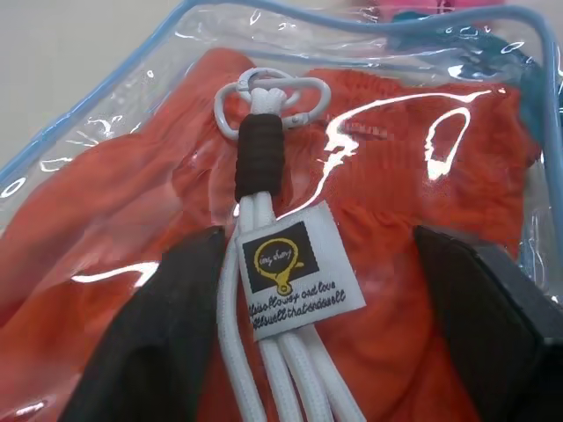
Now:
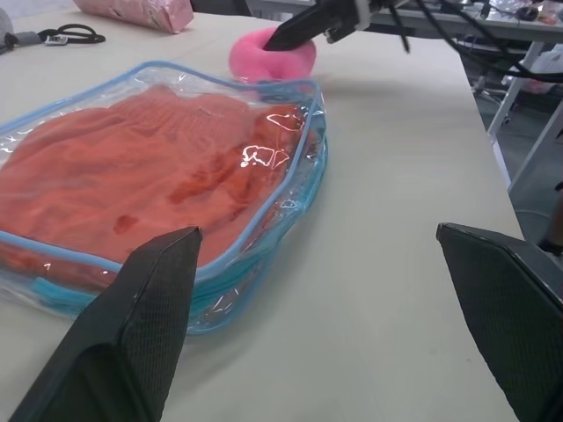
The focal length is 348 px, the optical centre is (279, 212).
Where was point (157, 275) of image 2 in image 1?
on the gripper
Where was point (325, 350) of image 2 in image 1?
out of view
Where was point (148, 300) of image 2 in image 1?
on the gripper
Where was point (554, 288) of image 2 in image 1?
on the gripper
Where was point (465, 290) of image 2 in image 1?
on the gripper
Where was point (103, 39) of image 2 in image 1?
out of view
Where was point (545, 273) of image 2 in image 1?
on the gripper
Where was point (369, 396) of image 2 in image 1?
out of view
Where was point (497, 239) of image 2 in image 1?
on the gripper
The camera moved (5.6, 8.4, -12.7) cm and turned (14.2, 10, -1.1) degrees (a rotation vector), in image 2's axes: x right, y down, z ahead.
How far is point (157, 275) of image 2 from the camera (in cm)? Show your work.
In image 1: it moves with the camera, so can't triangulate
Estimated depth ~ 6.9 cm
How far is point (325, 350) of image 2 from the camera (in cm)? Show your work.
In image 1: out of view, so can't triangulate
Estimated depth ~ 15.5 cm
